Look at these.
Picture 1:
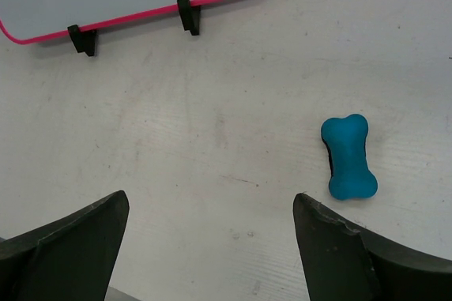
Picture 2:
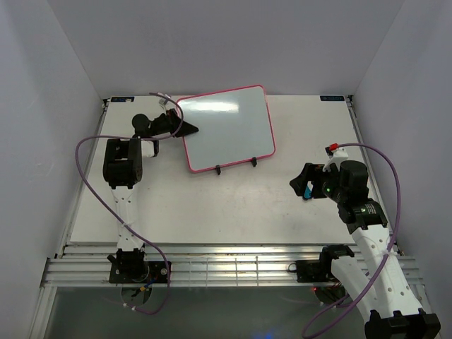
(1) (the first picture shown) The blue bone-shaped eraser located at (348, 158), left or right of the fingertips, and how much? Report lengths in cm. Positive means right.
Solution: +11.3
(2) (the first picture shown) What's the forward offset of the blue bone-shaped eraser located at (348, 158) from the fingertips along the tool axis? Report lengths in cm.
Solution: 9.0
